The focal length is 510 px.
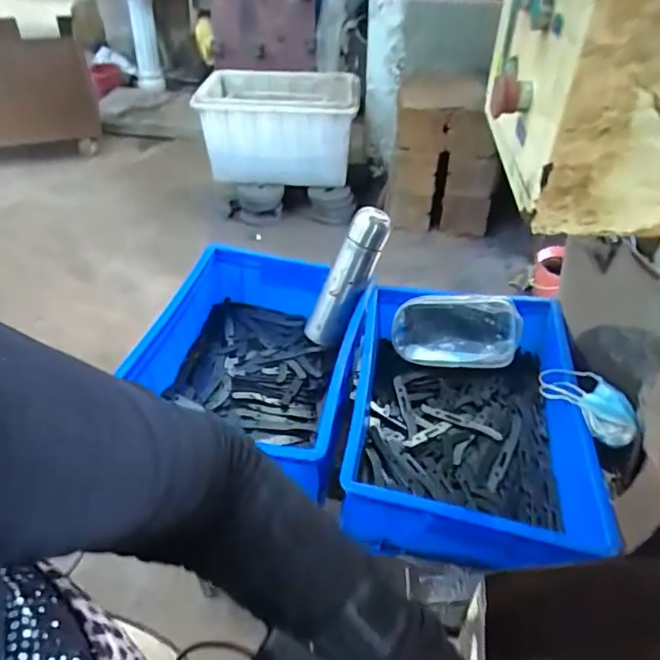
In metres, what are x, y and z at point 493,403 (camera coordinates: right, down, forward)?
(0.255, 0.115, 0.783)

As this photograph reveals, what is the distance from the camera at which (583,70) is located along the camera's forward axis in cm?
37.4

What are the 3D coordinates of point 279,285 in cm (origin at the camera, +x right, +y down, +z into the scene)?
(-9.0, -7.9, 91.7)

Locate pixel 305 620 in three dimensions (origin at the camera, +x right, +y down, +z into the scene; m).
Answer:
(-0.015, 0.177, 0.307)

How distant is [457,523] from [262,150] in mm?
1974

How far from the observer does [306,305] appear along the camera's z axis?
92.6 cm

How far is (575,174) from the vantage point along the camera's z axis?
42.8cm

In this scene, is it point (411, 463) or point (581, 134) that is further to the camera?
point (411, 463)

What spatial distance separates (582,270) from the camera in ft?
2.167

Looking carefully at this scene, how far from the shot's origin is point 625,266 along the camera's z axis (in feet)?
2.028

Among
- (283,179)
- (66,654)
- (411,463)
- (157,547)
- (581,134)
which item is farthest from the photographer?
(283,179)

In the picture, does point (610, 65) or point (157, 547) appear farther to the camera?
point (610, 65)

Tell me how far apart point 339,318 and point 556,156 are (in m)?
0.467

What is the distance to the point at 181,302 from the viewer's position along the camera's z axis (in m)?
0.799

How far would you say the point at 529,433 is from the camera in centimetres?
72.6

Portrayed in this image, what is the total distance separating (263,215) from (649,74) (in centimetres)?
195.3

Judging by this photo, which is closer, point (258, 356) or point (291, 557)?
point (291, 557)

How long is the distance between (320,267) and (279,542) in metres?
0.622

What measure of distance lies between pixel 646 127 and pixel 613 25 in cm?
8.6

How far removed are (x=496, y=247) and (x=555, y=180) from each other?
5.699ft

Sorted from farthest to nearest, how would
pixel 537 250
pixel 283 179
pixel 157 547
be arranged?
pixel 283 179, pixel 537 250, pixel 157 547

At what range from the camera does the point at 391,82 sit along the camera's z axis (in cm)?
249.4

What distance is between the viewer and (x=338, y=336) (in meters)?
0.841
